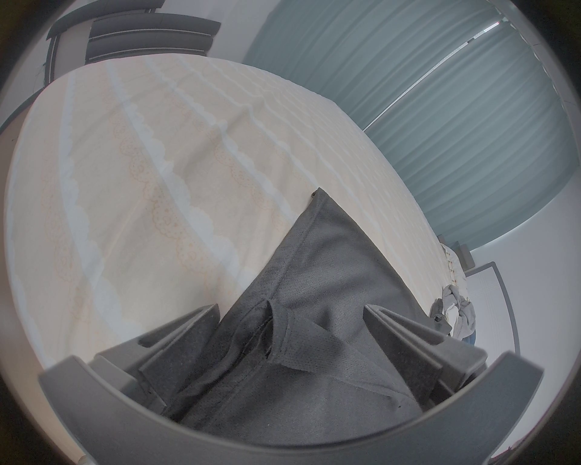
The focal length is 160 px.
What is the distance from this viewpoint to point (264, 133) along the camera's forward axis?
19.6cm

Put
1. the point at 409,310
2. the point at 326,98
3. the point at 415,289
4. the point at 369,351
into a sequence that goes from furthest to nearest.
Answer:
the point at 326,98, the point at 415,289, the point at 409,310, the point at 369,351

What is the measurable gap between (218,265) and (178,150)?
0.107m

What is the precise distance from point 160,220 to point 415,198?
178.4 cm

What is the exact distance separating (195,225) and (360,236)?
18.7 centimetres

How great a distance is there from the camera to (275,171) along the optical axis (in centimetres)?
17.1

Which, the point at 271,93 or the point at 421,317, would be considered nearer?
the point at 421,317

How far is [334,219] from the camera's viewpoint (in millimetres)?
180

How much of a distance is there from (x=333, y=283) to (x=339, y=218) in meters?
0.082

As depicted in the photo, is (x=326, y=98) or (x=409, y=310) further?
(x=326, y=98)

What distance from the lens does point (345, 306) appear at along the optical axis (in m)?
0.134

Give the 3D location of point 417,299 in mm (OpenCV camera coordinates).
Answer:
(272, 142, 260)

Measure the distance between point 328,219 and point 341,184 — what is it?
0.113 meters

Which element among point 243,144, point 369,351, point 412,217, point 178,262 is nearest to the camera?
point 178,262

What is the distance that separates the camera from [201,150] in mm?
124

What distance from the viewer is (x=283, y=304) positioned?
106 millimetres

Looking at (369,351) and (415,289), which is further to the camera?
(415,289)

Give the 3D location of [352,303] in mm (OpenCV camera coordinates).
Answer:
(62, 70, 141)

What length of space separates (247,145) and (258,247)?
0.123 metres

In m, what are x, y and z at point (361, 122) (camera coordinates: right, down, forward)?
(0.648, -0.988, 1.157)

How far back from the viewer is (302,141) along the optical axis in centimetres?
24.7

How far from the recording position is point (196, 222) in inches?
3.94

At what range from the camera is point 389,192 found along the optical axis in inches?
18.22
